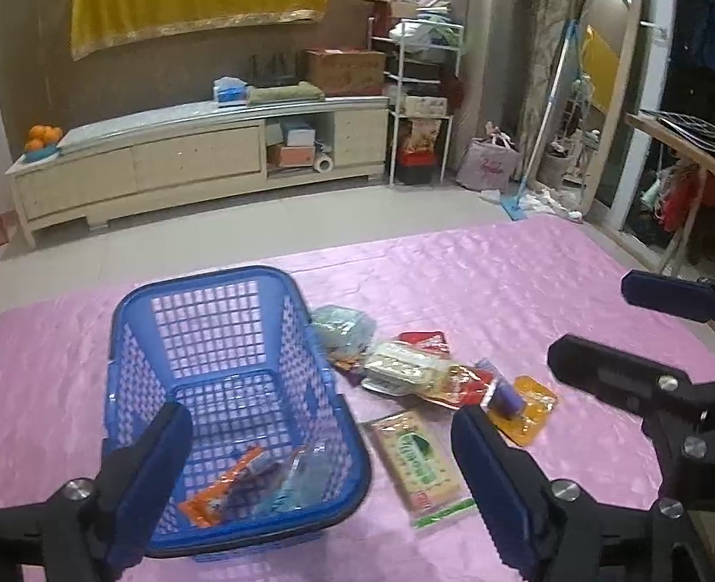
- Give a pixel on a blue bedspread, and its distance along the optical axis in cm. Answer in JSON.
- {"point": null, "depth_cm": null}
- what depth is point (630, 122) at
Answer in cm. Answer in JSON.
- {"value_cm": 63.0}
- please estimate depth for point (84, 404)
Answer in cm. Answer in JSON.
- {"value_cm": 37.9}
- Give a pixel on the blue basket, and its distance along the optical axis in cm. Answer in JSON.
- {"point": [135, 343], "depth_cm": 34.5}
